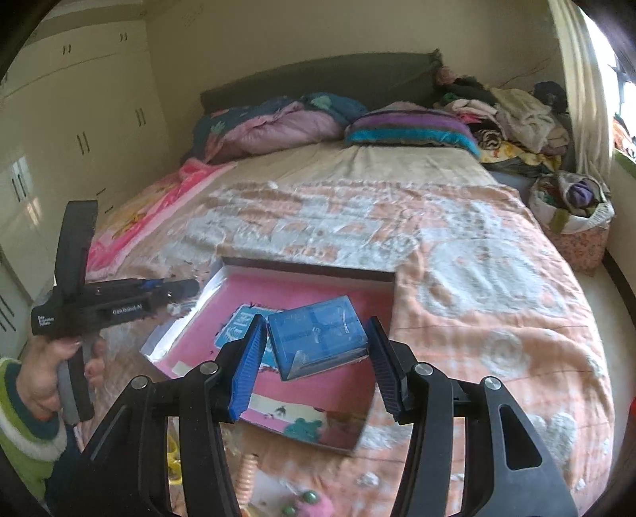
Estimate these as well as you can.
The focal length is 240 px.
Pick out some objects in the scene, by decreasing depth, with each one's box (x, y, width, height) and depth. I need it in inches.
- pink blanket: [206, 102, 138, 61]; 45.3 in
- striped pillow: [345, 102, 135, 56]; 36.4 in
- pink blanket: [87, 158, 148, 122]; 31.0 in
- pink cardboard box: [142, 258, 253, 195]; 8.5 in

